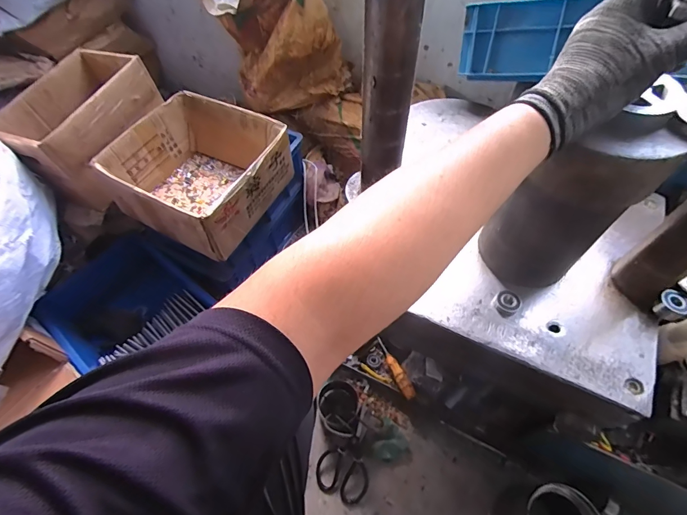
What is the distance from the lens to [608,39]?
0.29 meters

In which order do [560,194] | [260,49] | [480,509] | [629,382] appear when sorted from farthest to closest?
[260,49], [480,509], [629,382], [560,194]

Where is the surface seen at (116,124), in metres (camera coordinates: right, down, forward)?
(-0.519, -0.305, 0.828)

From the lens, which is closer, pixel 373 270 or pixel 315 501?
pixel 373 270

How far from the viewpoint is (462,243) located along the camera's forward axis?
0.981 feet

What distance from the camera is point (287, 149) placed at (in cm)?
81.6

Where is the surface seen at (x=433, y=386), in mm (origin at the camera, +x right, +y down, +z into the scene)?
(199, 286, 846)

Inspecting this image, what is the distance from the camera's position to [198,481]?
18.0 centimetres

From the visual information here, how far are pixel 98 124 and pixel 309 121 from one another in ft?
1.81

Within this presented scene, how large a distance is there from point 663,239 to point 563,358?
0.19 metres

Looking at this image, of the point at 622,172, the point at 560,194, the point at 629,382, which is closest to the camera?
the point at 622,172

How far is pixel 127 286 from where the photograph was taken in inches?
40.17

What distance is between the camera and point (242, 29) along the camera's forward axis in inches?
41.57

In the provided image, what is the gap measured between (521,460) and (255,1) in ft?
4.06

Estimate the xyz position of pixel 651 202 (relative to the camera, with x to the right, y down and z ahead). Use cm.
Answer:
(51.0, -9.3, 63.4)

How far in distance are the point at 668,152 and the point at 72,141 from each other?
3.114 feet

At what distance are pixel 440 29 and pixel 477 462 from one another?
104.9 centimetres

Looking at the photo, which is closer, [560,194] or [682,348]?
[560,194]

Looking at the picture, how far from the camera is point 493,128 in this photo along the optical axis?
29.2 centimetres

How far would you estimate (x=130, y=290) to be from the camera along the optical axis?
3.376 feet

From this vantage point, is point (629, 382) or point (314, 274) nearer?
point (314, 274)

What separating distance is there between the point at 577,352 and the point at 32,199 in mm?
993

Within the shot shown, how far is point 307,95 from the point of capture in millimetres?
1082
